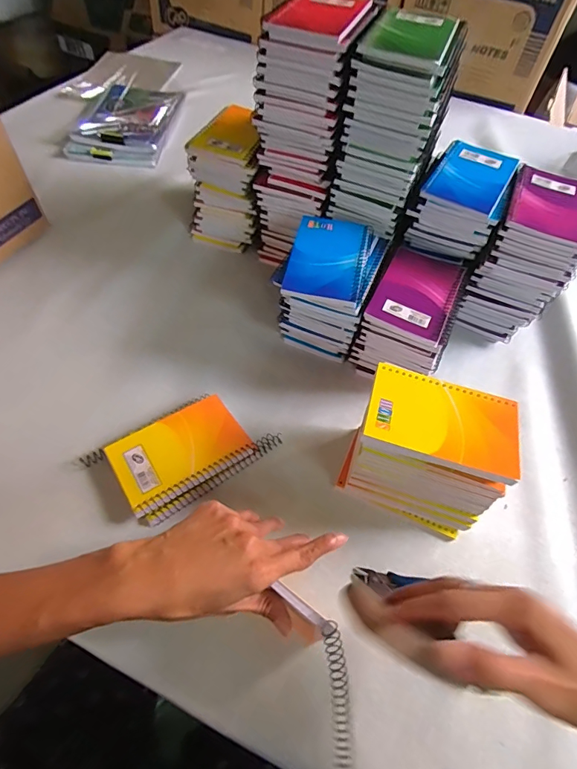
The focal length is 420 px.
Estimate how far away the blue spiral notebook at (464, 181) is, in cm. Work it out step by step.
Endpoints: (427, 179), (503, 205)
Actual size ~ 9.6 cm
Size in pixels = sqrt((503 - 427)**2 + (205 - 179)**2) = 80 px
Depth = focal length * actual size / size in pixels = 420 * 9.6 / 80 = 50.4 cm
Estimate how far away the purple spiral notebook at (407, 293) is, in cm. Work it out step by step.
Endpoints: (433, 257), (400, 335)
Actual size ~ 9.5 cm
Size in pixels = sqrt((433 - 400)**2 + (335 - 257)**2) = 85 px
Depth = focal length * actual size / size in pixels = 420 * 9.5 / 85 = 46.9 cm
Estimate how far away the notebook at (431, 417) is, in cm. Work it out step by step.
Endpoints: (368, 402), (520, 447)
Actual size ~ 13.9 cm
Size in pixels = sqrt((520 - 368)**2 + (447 - 402)**2) = 159 px
Depth = focal length * actual size / size in pixels = 420 * 13.9 / 159 = 36.7 cm
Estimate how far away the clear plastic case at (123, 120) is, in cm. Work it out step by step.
Endpoints: (62, 153), (184, 94)
Actual size ~ 25.8 cm
Size in pixels = sqrt((184 - 62)**2 + (153 - 94)**2) = 136 px
Depth = focal length * actual size / size in pixels = 420 * 25.8 / 136 = 79.7 cm
